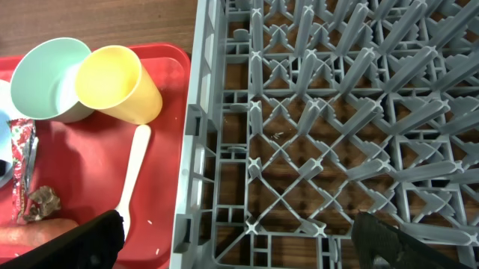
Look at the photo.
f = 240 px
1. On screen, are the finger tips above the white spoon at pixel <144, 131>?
No.
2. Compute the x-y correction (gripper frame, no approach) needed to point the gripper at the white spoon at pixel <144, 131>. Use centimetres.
12.3cm left / 5.8cm down.
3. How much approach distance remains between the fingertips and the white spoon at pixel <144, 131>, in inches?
8.6in.
